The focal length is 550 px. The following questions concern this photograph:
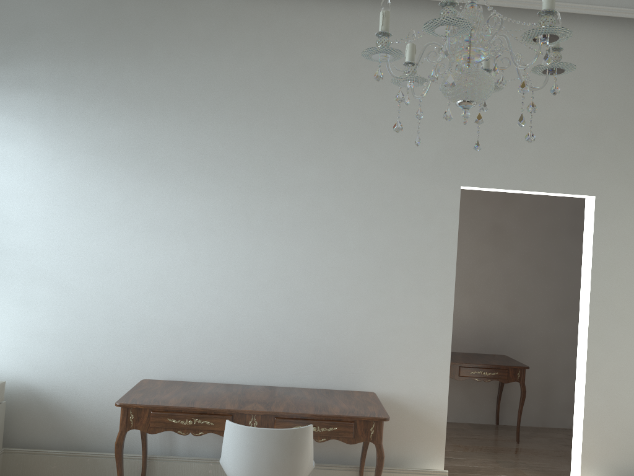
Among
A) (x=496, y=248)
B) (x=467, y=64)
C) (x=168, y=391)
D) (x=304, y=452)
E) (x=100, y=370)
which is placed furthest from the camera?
(x=496, y=248)

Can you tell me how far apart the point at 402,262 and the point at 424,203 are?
41cm

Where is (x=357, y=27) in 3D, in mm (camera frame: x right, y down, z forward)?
(264, -1370, 3578)

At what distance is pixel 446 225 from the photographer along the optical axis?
3575mm

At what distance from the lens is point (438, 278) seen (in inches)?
140

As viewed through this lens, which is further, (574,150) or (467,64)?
(574,150)

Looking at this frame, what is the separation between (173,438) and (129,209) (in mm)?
1468

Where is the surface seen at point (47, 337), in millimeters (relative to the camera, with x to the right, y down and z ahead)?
(-1684, 622, 3436)

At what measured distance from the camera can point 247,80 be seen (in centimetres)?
353

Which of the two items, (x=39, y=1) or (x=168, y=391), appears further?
(x=39, y=1)

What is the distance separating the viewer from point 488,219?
524 cm

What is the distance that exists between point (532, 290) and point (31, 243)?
427 cm

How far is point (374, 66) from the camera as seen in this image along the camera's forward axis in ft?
11.7

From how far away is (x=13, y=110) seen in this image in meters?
3.46

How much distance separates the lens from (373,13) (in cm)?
359

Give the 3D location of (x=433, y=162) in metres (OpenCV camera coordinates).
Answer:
(0.76, -0.49, 3.58)

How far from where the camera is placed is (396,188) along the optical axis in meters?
3.57

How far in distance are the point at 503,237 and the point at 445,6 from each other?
4.14m

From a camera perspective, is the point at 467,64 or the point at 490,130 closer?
the point at 467,64

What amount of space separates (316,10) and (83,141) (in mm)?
1713

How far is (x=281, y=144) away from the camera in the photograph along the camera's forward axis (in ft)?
11.6

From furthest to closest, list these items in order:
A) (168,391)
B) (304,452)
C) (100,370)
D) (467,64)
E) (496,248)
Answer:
(496,248) → (100,370) → (168,391) → (304,452) → (467,64)

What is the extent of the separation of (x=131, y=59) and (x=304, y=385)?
2.35 metres
